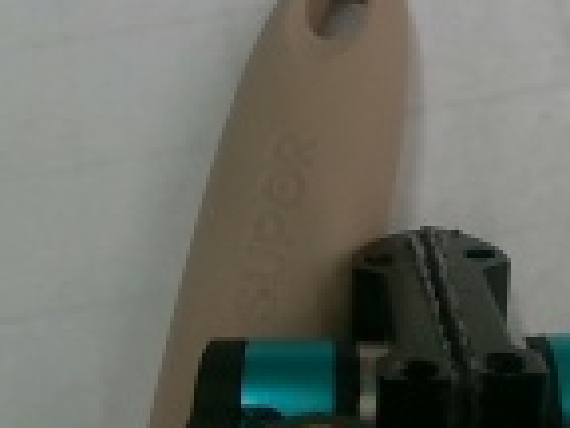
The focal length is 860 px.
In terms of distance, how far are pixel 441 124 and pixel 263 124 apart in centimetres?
3.5

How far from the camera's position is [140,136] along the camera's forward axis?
122 mm

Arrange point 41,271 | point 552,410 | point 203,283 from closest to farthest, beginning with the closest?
1. point 552,410
2. point 203,283
3. point 41,271

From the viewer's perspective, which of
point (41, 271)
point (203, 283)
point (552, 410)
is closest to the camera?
point (552, 410)

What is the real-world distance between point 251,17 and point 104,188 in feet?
0.107

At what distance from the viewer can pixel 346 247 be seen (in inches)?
3.54

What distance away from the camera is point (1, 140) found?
0.123 m

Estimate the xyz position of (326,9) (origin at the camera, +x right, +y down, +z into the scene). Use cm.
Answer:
(0.5, -2.5, 10.8)

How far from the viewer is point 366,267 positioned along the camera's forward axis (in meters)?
0.086

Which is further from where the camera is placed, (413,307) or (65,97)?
(65,97)

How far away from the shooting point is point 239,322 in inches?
3.46

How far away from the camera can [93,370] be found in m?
0.112

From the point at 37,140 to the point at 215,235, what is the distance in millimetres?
42

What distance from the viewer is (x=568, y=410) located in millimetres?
69

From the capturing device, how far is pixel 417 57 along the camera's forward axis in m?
0.124

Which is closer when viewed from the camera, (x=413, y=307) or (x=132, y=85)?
(x=413, y=307)

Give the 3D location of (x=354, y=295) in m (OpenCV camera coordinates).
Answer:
(0.007, 0.008, 0.088)

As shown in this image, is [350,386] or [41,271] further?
[41,271]

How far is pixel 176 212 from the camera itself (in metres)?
0.118

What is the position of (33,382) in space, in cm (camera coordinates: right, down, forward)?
(-3.2, 2.2, 11.2)

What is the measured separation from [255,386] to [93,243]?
0.051 metres

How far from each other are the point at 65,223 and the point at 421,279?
5.6 cm
